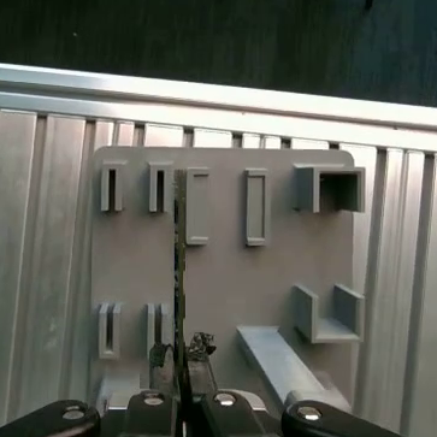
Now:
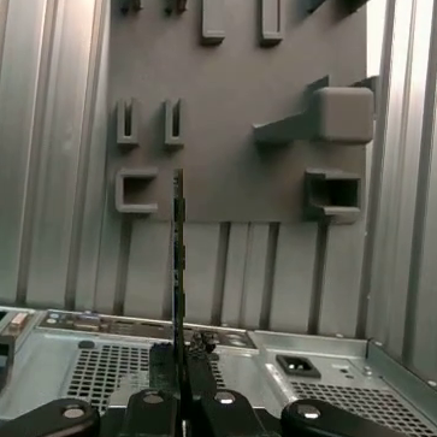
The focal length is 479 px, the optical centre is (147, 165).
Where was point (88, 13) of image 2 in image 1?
[70, 210]
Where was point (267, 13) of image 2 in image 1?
[252, 218]
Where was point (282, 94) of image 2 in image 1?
[266, 294]
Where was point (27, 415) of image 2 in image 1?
on the gripper
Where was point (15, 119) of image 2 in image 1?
out of view
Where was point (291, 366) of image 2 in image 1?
out of view
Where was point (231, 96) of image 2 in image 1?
[215, 297]
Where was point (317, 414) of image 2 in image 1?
on the gripper
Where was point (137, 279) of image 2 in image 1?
out of view
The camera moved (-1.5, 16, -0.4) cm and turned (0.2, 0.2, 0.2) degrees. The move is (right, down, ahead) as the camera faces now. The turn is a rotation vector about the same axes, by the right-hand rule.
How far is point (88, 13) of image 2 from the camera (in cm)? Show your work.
In image 1: (70, 210)
Lens distortion: small
Without the rotation = (70, 210) rotated by (-0.2, -0.2, -0.2) degrees = (68, 212)
Disparity in y = 212 - 13 = 199 px
Pixels from centre = 212 - 165 = 47 px
Depth = (focal length * move down - pixels from centre * move ahead) / disparity = (479 * 16 - 47 * (-0.4)) / 199 = (7664 - (-18.8)) / 199 = 7682.8 / 199 = 38.6 cm
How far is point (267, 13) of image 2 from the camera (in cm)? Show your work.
In image 1: (252, 218)
Lens distortion: small
Without the rotation = (252, 218) rotated by (-0.2, -0.2, -0.2) degrees = (250, 219)
Disparity in y = 219 - 13 = 206 px
Pixels from centre = 219 - 165 = 54 px
Depth = (focal length * move down - pixels from centre * move ahead) / disparity = (479 * 16 - 54 * (-0.4)) / 206 = (7664 - (-21.6)) / 206 = 7685.6 / 206 = 37.3 cm
